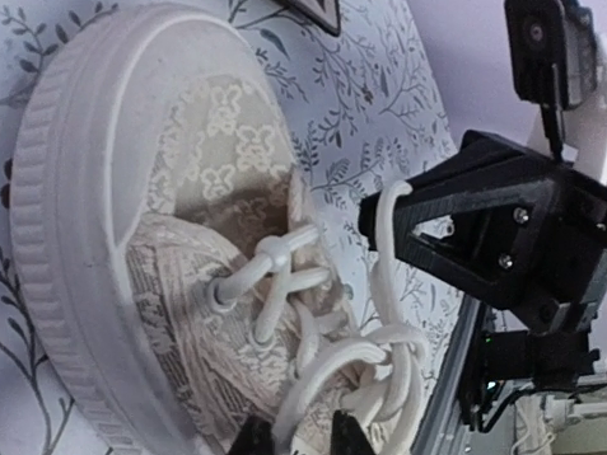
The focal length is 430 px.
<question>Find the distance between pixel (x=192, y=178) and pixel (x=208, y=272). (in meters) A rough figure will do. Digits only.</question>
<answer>0.03</answer>
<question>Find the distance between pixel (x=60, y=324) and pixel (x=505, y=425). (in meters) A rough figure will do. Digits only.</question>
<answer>0.75</answer>
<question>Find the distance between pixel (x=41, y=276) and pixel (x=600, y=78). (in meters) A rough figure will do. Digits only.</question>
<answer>0.21</answer>
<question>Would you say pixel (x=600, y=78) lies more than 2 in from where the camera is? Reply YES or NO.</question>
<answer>YES</answer>
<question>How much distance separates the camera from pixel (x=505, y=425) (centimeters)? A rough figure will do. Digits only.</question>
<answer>64</answer>
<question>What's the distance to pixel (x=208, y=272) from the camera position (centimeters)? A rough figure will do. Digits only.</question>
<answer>10</answer>
